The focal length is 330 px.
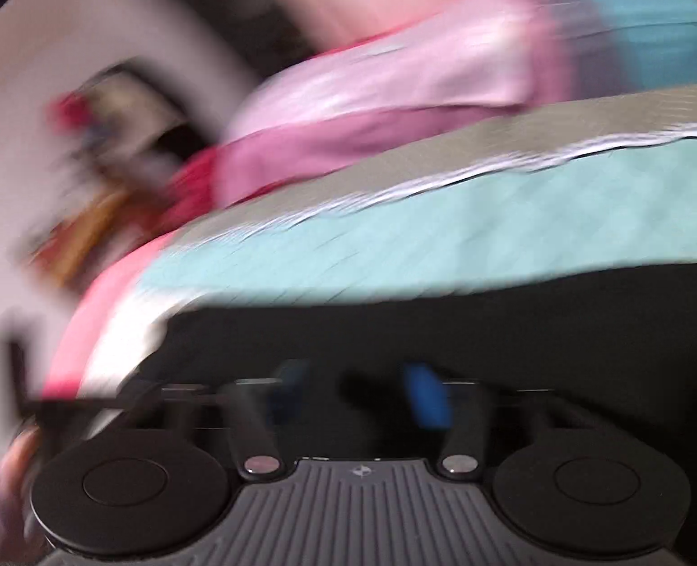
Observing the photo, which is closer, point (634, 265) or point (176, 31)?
point (634, 265)

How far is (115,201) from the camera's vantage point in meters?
1.701

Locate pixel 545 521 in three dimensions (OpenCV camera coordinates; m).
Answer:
(0.031, 0.038, 0.037)

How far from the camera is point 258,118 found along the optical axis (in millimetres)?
1058

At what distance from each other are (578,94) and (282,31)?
1684 mm

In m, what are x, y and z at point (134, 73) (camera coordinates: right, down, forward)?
(-1.338, -1.299, 1.478)

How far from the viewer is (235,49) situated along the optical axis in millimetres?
1675

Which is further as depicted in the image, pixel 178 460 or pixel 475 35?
pixel 475 35

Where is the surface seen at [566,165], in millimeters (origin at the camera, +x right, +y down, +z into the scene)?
(158, -86, 198)

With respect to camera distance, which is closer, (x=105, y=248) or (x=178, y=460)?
(x=178, y=460)

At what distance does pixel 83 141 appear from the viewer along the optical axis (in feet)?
4.996

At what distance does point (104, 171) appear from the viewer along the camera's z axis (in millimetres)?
1687

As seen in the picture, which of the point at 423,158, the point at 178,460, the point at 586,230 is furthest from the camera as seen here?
the point at 423,158

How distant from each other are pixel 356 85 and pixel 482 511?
2.999 feet

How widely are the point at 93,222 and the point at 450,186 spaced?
2.155 metres

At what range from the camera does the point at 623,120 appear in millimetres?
178

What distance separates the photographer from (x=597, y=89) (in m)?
0.453

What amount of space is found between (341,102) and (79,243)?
5.948 feet

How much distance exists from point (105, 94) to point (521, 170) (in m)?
2.335

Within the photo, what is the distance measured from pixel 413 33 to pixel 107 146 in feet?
6.510

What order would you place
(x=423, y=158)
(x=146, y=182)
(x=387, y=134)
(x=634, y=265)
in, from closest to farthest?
(x=634, y=265) → (x=423, y=158) → (x=387, y=134) → (x=146, y=182)

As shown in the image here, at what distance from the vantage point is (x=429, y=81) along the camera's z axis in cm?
63.5

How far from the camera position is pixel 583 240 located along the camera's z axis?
0.165m
